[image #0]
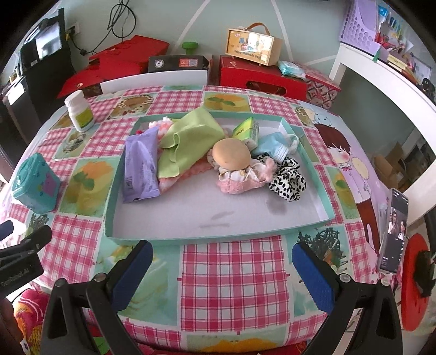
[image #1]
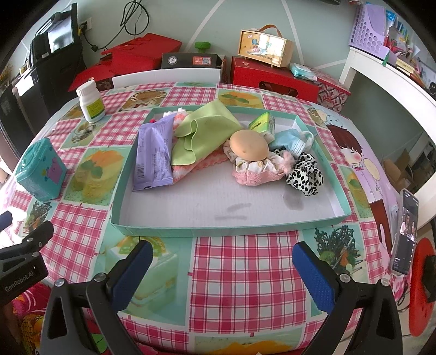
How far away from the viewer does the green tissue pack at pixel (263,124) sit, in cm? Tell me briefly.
Somewhere near 23 cm.
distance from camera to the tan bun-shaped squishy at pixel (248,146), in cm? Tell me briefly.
About 20 cm from the camera.
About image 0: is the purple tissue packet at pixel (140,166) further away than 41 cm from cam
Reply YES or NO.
NO.
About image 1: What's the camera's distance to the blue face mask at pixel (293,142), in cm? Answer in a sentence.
The depth is 21 cm.
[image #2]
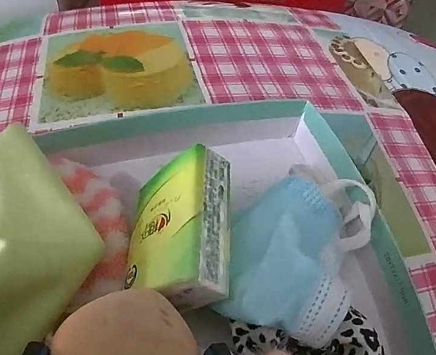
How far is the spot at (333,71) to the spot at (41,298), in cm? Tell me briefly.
29 cm or so.
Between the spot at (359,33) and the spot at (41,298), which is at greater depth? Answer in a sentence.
The spot at (359,33) is more distant.
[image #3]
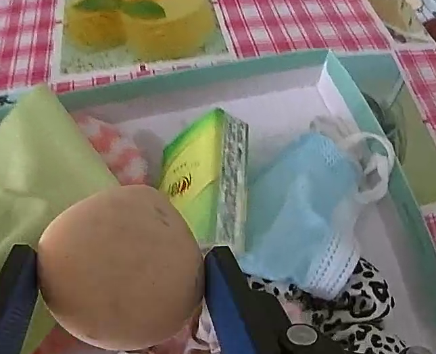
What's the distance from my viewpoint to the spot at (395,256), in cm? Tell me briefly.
Around 21 cm.
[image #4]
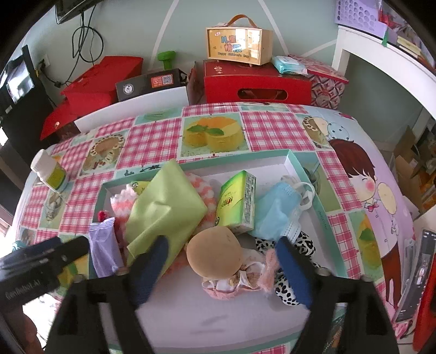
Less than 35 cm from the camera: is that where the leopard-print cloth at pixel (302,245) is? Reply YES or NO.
YES.
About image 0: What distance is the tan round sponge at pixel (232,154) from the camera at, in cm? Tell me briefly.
Somewhere near 21 cm.
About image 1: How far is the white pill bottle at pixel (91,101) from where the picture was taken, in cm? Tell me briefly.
Roughly 26 cm.
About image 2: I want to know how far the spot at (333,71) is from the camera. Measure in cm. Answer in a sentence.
The camera is 31 cm from the spot at (333,71).
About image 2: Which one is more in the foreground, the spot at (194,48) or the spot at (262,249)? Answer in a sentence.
That would be the spot at (262,249).
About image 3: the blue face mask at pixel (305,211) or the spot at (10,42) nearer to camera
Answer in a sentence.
That would be the blue face mask at pixel (305,211).
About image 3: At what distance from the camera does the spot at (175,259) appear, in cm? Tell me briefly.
Roughly 11 cm from the viewpoint.
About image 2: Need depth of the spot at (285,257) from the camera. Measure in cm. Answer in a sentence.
I'd say 14 cm.
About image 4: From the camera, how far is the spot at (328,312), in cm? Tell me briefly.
4 cm.
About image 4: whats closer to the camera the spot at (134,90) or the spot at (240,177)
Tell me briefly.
Looks like the spot at (240,177).
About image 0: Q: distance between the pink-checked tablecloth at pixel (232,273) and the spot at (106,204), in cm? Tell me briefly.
Just about 20 cm.
